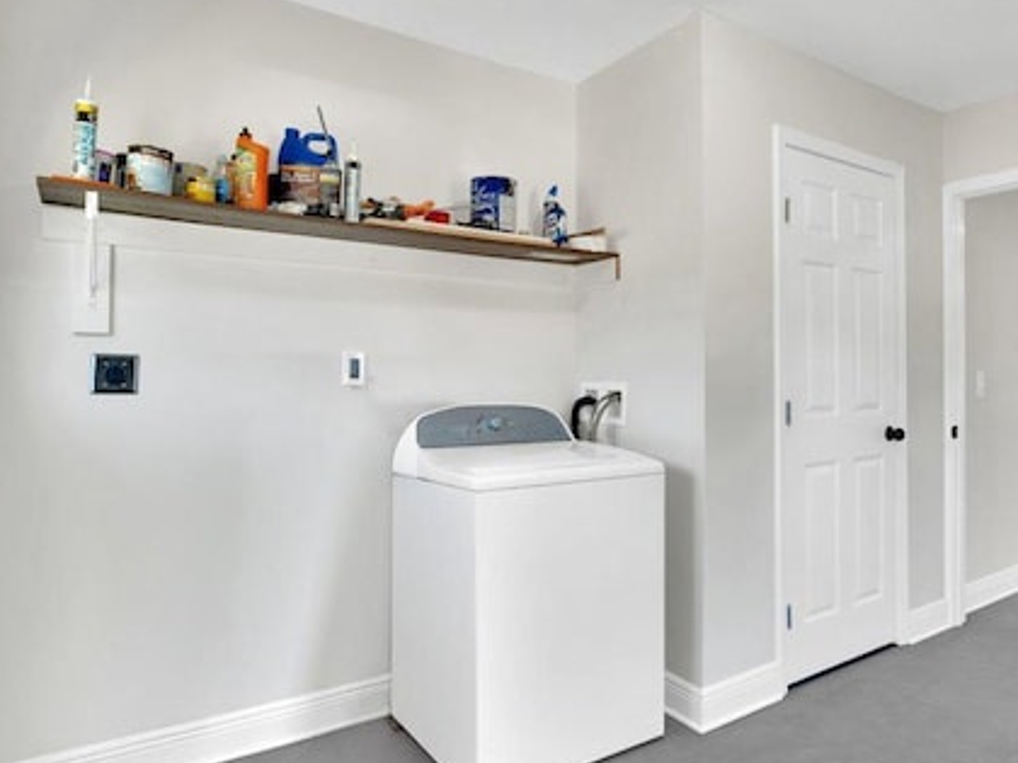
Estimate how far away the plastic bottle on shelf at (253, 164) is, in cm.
206.1
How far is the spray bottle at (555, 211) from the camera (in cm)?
268.1
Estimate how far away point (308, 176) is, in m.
2.203
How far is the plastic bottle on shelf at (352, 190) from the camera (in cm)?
217.0
